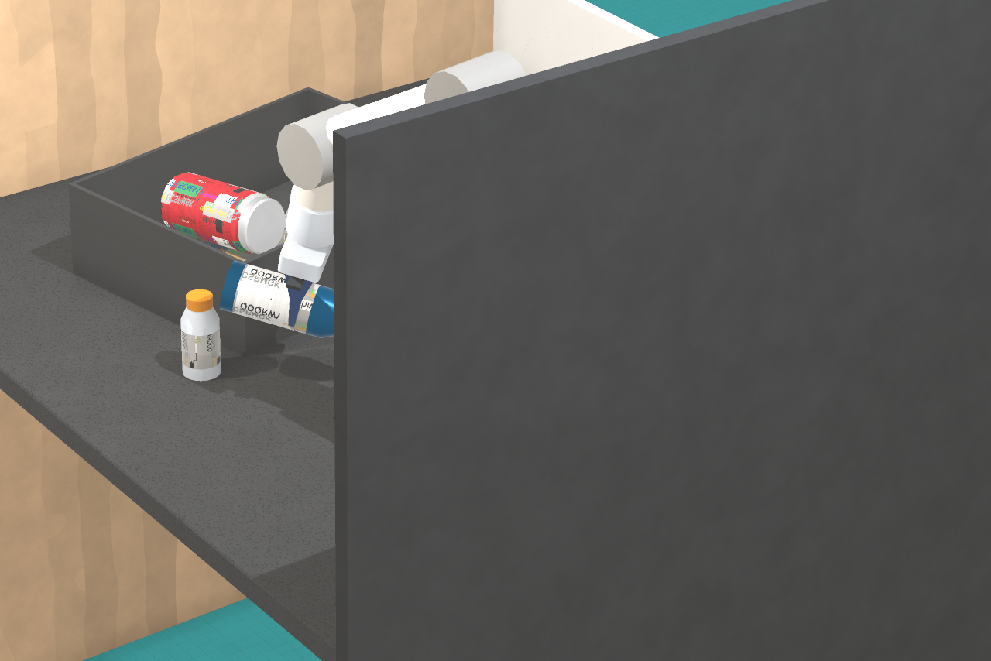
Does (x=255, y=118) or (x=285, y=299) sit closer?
(x=285, y=299)

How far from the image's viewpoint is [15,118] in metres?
3.62

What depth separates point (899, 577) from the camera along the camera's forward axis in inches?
128.38

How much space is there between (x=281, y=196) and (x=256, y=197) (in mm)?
350

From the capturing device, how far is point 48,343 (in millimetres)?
3325

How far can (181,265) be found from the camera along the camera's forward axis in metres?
3.33

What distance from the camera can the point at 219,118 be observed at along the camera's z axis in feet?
12.54

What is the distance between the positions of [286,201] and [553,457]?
935 millimetres

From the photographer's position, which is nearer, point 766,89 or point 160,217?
point 766,89

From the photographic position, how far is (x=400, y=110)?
9.597ft

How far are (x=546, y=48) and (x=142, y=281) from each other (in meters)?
0.82

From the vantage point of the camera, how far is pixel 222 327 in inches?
130.50

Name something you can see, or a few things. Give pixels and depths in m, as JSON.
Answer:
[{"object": "jar", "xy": [222, 214], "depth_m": 3.320}]

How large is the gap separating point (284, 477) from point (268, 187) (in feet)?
2.29

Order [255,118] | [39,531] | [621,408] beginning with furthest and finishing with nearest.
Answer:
[39,531], [255,118], [621,408]

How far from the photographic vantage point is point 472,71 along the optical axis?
285.4 cm

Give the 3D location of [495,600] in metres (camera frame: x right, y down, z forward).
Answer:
(0.000, 0.268, 2.860)

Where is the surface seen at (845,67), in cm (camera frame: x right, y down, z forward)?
(34.7, -26.1, 286.1)
